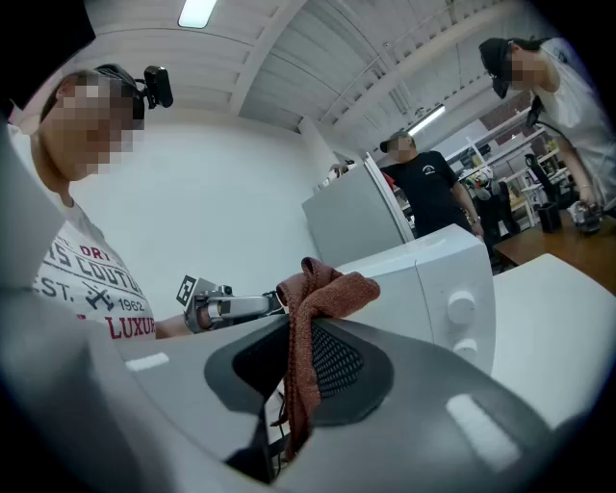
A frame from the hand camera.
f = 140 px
Q: What's the camera depth reading for the spot at pixel (347, 220)?
A: Approx. 32.8 in
Q: How far does the camera sit from the spot at pixel (329, 205)?
A: Approx. 35.2 in
Q: Check whether the spot at pixel (281, 164) lies at a greater depth than the spot at pixel (250, 154). Answer yes or no.
A: Yes
Q: what is distance of the spot at pixel (357, 214) to the camera
A: Approx. 31.2 in
